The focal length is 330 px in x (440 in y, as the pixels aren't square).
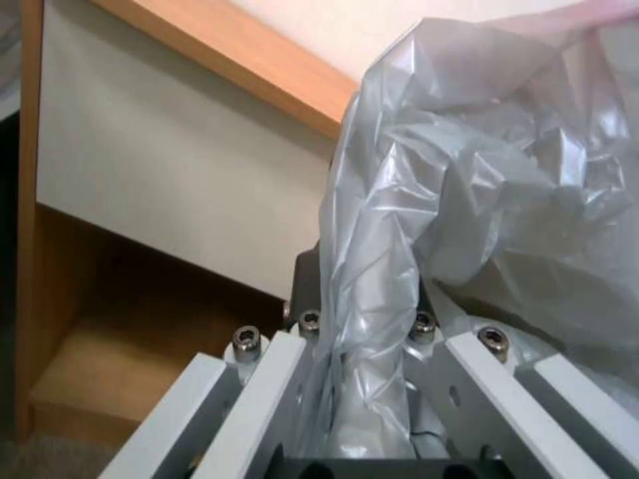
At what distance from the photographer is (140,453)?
0.209ft

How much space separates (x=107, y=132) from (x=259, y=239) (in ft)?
0.463

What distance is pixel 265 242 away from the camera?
0.317 meters

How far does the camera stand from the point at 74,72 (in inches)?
9.53

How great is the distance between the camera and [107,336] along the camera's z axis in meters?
0.463

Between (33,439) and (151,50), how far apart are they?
402 mm

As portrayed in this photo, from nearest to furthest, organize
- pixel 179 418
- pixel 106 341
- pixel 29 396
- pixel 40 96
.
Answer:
1. pixel 179 418
2. pixel 40 96
3. pixel 29 396
4. pixel 106 341

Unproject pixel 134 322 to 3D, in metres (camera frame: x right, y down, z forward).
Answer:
(-0.285, 0.095, 0.498)

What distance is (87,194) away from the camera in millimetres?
278

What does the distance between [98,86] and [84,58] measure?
1.6 cm

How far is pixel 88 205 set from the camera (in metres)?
0.283

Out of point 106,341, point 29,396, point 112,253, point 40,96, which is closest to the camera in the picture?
point 40,96

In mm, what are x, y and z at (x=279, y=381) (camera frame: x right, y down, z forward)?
(-10, 25, 77)

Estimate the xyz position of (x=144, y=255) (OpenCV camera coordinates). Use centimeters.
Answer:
(-32.4, 2.1, 59.7)

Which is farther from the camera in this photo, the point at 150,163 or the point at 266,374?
the point at 150,163

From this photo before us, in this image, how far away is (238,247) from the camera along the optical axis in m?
0.315

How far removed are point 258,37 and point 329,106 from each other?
0.162 m

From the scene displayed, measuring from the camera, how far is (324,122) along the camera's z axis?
0.260 meters

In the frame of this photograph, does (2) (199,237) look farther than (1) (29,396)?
No

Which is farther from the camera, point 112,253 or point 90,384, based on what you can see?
point 112,253

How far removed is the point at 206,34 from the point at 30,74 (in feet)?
0.421

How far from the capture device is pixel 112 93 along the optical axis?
25.0cm

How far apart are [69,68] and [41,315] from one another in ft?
0.743
